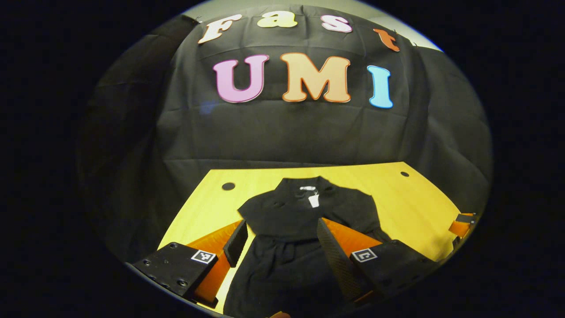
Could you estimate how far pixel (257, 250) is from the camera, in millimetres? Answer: 217
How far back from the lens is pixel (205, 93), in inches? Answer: 21.3
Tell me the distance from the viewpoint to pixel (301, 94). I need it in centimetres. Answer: 54.4
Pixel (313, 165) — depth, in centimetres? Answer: 69.8
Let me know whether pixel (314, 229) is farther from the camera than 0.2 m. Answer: yes
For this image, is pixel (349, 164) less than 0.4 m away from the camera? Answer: no
